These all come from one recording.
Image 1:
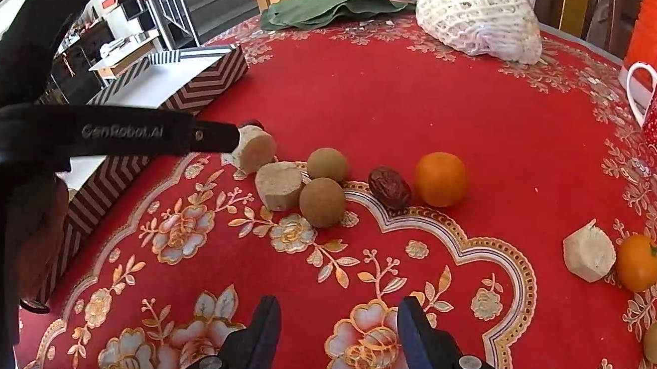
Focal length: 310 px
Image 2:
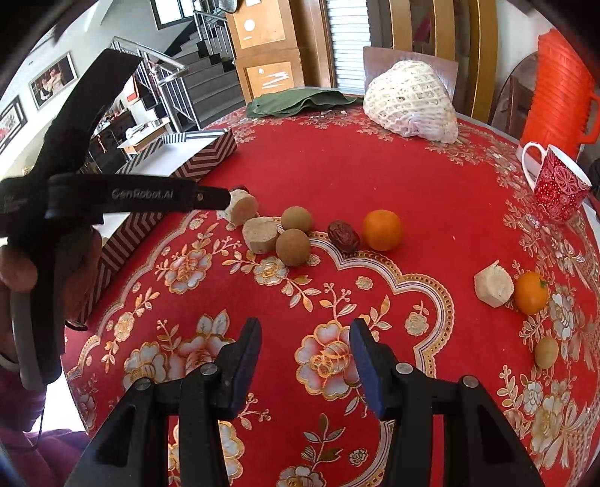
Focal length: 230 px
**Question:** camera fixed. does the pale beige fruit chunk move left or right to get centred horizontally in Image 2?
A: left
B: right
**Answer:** A

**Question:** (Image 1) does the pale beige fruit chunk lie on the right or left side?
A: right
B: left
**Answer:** A

